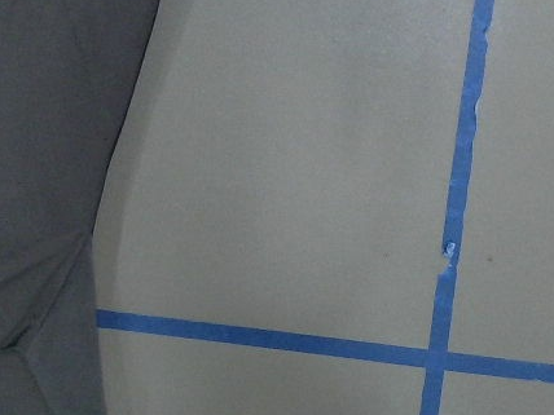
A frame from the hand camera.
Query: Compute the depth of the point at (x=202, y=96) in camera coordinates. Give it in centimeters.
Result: Somewhere near 31.9 cm.
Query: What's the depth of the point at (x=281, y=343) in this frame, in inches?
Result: It's 12.6 in away.
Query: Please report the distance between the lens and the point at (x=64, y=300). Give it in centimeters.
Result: 32.2 cm, roughly.
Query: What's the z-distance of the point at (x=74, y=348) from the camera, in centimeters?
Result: About 32.3 cm.
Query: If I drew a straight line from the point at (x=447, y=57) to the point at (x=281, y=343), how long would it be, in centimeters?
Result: approx 17.5 cm
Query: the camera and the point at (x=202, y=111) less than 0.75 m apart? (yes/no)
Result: Yes.
